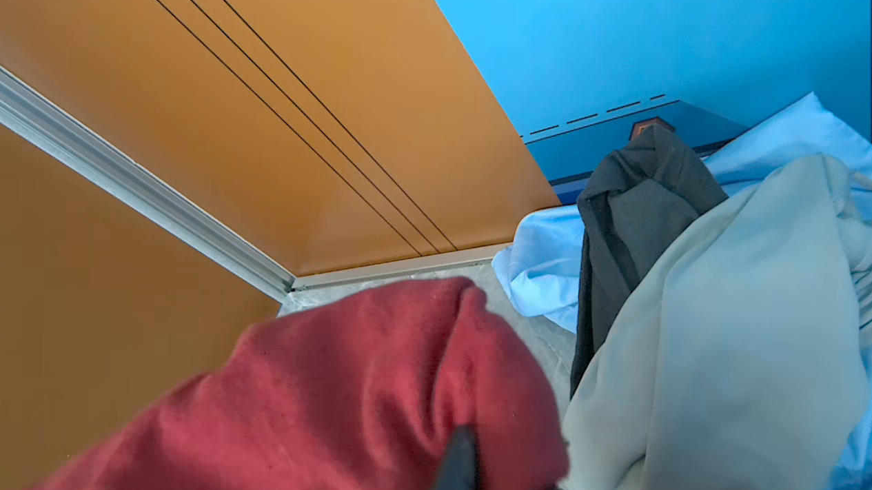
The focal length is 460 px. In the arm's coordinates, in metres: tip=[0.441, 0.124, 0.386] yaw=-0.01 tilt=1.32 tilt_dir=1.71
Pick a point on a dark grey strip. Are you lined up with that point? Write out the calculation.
Dark grey strip: pixel (633, 211)
Where the gripper would land if lowered straight down: (487, 446)
Gap right in the image ≈ 0.016 m
Gap up in the image ≈ 0.231 m
Image right, in the arm's axes = (cos(yaw), sin(yaw)) = (cos(-0.01), sin(-0.01)) = (1.000, -0.010)
Image up, in the arm's axes = (-sin(yaw), cos(yaw)) = (0.010, 1.000)
Move = gap right × image right + gap up × image up = 0.016 × (1.000, -0.010) + 0.231 × (0.010, 1.000) = (0.018, 0.231) m
Target = tip + move = (0.441, 0.124) + (0.018, 0.231) = (0.459, 0.355) m
Length of the move = √(0.018² + 0.231²) = 0.232 m
Lined up (within 0.02 m)? 0.232 ≥ 0.02, so no
